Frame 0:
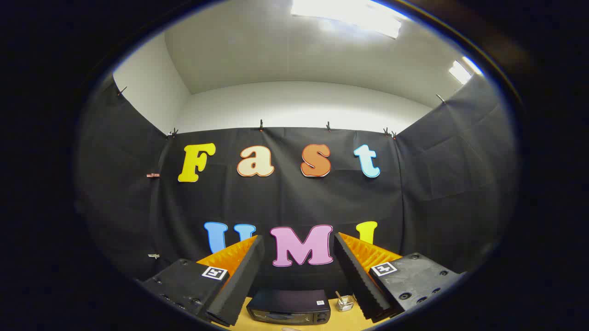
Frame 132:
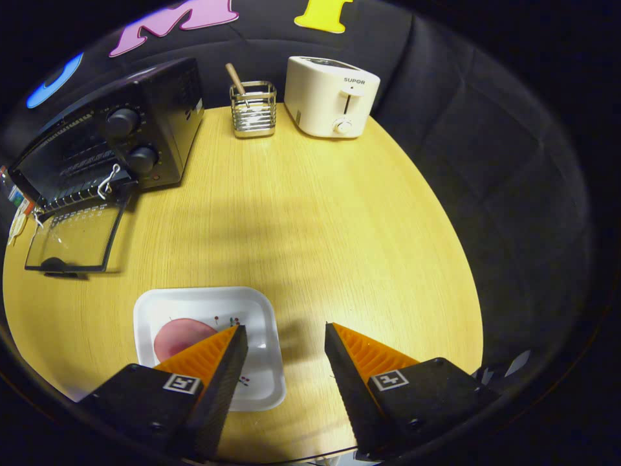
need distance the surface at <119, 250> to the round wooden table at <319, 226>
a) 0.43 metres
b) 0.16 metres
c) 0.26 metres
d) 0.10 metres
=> c
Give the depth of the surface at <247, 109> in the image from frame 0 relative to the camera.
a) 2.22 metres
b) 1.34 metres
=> b
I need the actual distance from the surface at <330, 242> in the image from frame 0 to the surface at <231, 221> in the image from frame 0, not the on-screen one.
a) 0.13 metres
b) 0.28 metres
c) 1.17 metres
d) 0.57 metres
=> d
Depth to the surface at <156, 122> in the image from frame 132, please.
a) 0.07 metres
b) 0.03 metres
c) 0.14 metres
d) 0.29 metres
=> c
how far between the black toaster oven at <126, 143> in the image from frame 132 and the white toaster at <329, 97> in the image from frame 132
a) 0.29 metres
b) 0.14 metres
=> a
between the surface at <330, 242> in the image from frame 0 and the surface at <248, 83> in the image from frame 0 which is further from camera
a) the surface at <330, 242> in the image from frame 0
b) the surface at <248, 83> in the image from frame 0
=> b
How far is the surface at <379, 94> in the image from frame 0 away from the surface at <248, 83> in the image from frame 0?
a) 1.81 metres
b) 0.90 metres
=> a
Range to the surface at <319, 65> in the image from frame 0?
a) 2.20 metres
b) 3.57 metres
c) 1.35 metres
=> c
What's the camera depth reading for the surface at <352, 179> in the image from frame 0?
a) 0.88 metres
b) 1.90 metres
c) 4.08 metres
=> a
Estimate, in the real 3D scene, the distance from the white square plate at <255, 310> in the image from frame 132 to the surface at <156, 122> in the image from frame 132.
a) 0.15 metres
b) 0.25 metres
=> b
